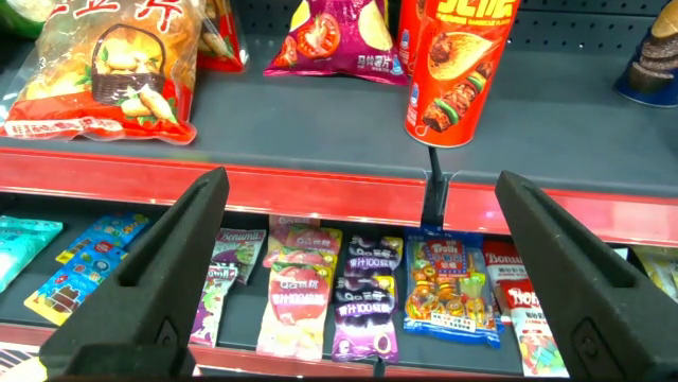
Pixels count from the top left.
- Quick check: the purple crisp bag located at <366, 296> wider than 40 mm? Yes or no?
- yes
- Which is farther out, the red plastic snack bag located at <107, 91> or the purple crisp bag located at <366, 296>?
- That would be the purple crisp bag.
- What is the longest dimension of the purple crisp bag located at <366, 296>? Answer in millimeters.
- close to 143 mm
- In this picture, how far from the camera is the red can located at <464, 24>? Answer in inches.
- About 9.9 in from the camera.
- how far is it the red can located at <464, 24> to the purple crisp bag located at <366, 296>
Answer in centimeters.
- It's about 50.6 cm.
